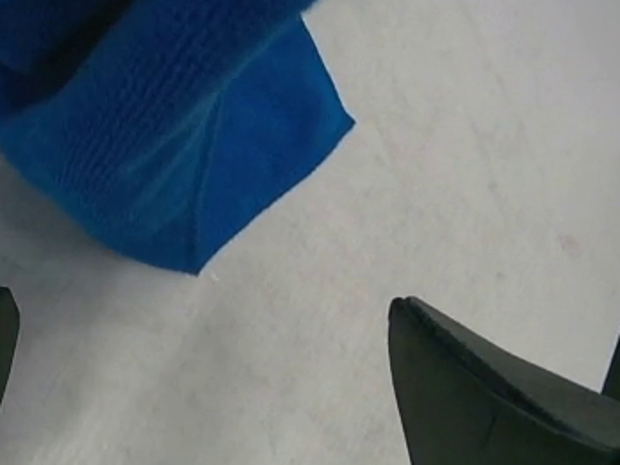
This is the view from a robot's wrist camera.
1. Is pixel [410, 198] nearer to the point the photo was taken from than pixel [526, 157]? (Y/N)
Y
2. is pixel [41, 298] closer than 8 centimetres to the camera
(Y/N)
N
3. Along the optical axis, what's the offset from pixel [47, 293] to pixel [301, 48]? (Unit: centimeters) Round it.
6 centimetres
